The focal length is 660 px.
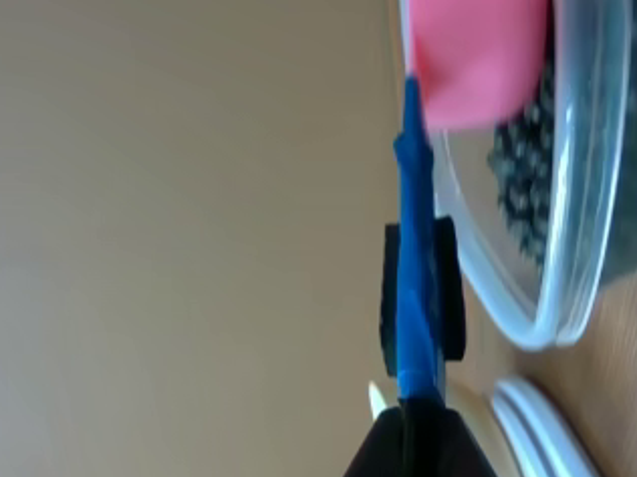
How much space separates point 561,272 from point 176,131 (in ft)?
1.535

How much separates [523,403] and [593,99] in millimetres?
311

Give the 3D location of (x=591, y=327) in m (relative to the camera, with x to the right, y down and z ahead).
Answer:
(0.139, 0.046, 0.319)

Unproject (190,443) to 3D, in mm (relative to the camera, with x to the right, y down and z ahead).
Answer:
(-151, 250, 846)

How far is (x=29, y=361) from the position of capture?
0.709m

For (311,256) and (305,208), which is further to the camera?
(311,256)

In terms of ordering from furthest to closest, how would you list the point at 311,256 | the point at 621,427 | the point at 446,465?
the point at 311,256 > the point at 621,427 > the point at 446,465

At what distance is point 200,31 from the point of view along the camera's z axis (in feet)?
1.737

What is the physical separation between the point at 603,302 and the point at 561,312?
0.145 m

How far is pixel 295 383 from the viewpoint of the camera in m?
0.822

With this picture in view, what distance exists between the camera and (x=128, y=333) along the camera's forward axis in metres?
0.714

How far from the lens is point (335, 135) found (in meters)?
0.613

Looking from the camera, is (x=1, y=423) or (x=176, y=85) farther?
(x=1, y=423)

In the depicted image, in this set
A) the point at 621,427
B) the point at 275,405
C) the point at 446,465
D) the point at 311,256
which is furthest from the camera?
the point at 275,405

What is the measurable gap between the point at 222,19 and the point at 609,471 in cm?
42.5

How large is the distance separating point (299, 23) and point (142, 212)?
0.741ft

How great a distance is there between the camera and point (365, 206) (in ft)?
2.208

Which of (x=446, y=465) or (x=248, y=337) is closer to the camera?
(x=446, y=465)

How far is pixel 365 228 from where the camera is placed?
2.272 ft

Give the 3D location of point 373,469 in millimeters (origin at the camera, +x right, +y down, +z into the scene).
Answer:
(6, 26, 74)

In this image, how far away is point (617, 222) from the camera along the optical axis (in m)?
0.166

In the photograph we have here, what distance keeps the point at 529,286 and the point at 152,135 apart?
0.429 metres

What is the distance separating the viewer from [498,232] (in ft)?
0.792
